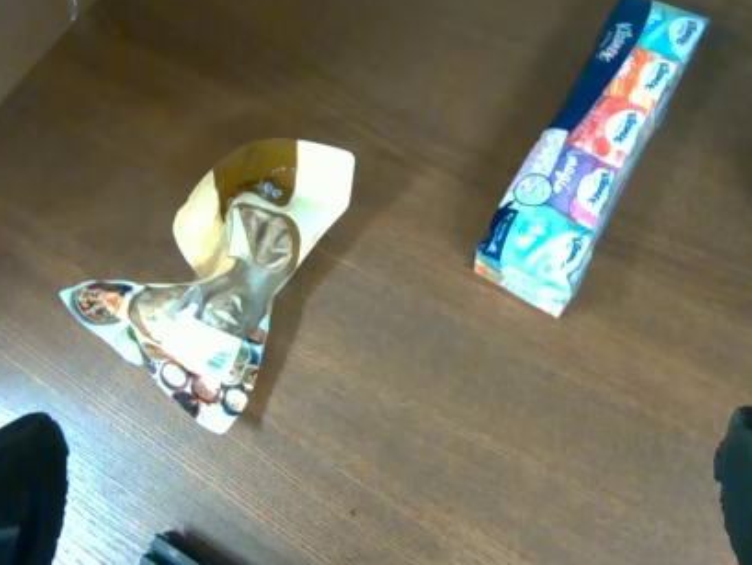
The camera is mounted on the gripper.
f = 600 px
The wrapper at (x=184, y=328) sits 0.407 m from the camera.
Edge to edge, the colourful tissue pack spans 0.066 m.
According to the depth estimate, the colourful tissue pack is 0.407 m from the camera.
